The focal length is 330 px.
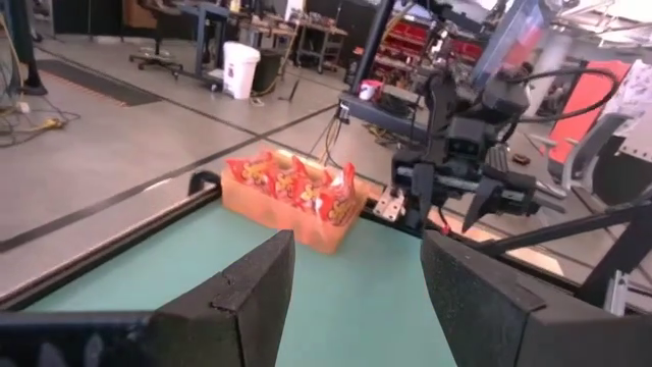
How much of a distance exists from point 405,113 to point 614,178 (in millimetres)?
3575

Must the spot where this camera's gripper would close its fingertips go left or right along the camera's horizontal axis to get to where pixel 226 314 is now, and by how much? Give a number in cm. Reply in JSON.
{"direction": "left", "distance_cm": 2.8}

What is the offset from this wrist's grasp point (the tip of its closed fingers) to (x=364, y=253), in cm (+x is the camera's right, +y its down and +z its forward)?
(5.5, 10.4, 49.6)

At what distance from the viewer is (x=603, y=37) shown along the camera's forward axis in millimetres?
3836

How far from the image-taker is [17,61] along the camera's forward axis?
8.488ft

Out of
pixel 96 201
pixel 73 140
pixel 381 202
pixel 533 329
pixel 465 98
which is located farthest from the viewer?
pixel 73 140

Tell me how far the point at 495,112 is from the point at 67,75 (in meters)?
4.161

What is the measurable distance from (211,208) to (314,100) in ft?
15.017

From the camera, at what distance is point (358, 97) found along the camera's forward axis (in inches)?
44.92

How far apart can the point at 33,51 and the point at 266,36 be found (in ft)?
8.412

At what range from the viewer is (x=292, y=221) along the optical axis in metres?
0.578

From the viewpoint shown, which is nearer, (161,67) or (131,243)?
(131,243)

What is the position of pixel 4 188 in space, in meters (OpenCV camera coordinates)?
(-1.708, 0.009, 1.721)

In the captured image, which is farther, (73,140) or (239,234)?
(73,140)

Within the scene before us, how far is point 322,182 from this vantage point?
626mm

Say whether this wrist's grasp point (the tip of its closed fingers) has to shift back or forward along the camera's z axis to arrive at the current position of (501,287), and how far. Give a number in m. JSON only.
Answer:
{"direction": "back", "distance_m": 0.043}

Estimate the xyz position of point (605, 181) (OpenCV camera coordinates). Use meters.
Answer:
(2.927, -0.047, 3.450)

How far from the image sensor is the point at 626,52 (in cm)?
375.0

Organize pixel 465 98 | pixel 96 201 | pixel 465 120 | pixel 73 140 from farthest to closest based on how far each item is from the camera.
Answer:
1. pixel 73 140
2. pixel 96 201
3. pixel 465 98
4. pixel 465 120

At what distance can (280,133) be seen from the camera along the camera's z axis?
3.477 meters

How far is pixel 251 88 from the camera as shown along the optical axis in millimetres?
4198

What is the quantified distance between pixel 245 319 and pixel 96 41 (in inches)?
235.12

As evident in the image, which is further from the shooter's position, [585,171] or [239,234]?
[585,171]

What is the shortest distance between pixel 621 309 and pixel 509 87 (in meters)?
0.428

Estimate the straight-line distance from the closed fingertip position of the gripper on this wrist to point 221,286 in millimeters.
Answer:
53

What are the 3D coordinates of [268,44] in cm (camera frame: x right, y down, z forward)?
(-85.0, -199.6, 462.1)

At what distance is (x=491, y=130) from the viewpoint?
1.369ft
